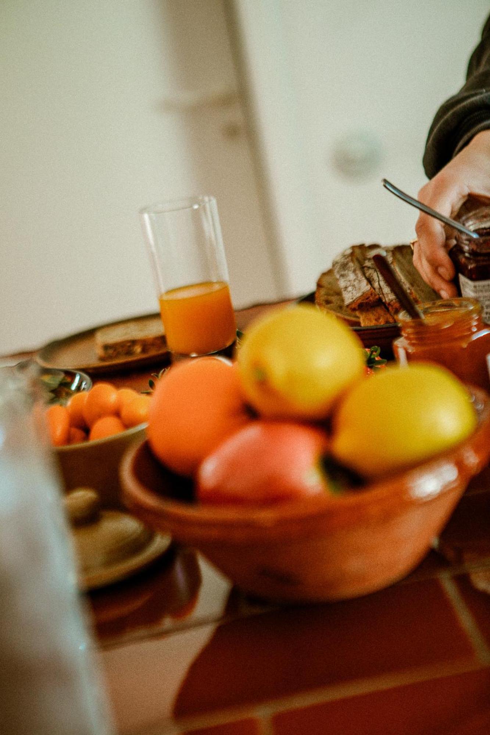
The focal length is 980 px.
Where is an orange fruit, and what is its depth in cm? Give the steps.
Position in the image: (195, 411)
Edges: (164, 463), (224, 361)
Span in pixels = √((224 − 164)² + (463 − 361)²) = 118 px
True span ≈ 6.5 cm
Distance from the camera = focal length × true span / span in pixels = 980 × 6.5 / 118 = 54.0 cm
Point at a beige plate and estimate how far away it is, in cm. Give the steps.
Position in the image: (88, 356)
Edges: (35, 356), (166, 350)
Span in pixels = √((166 − 35)² + (356 − 350)²) = 131 px
True span ≈ 14.8 cm
Distance from the camera = focal length × true span / span in pixels = 980 × 14.8 / 131 = 110.7 cm
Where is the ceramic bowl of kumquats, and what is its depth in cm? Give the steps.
Position in the image: (97, 436)
Edges: (79, 486), (113, 385)
Span in pixels = √((113 − 79)² + (486 − 385)²) = 107 px
True span ≈ 7.4 cm
Distance from the camera = focal length × true span / span in pixels = 980 × 7.4 / 107 = 67.8 cm
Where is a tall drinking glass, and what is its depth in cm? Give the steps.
Position in the image: (190, 275)
Edges: (176, 200), (204, 353)
Span in pixels = √((204 − 176)² + (353 − 200)²) = 156 px
True span ≈ 15.5 cm
Distance from the camera = focal length × true span / span in pixels = 980 × 15.5 / 156 = 97.4 cm
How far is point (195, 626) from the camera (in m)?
0.54
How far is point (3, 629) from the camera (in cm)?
42.6
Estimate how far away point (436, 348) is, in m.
0.66
